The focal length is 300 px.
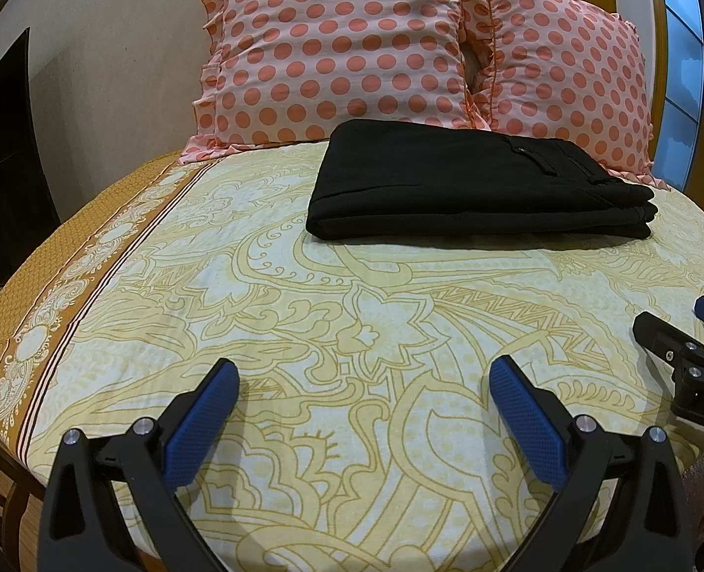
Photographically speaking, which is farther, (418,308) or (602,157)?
(602,157)

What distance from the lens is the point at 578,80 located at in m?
0.30

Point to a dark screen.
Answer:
(3,154)

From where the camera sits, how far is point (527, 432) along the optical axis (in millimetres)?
73

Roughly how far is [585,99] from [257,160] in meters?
0.53

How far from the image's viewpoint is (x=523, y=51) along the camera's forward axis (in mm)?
320

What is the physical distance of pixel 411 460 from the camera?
0.09 m

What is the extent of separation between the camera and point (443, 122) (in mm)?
390

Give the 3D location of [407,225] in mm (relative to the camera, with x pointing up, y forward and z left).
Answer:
(38, 184, -35)

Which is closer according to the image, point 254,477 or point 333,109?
point 254,477

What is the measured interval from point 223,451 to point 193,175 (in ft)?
1.19

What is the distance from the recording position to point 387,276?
0.543ft

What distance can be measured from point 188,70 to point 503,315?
26.61 inches

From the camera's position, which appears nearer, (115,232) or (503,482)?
(503,482)

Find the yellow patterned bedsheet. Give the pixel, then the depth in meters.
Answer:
[366, 331], 0.136 meters

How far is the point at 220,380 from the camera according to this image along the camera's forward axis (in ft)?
0.32

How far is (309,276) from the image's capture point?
0.17m

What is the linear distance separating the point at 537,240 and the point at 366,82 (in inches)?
13.04

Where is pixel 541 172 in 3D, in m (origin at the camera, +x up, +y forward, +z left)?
(0.110, 0.238, -0.185)

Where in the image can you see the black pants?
(470,179)
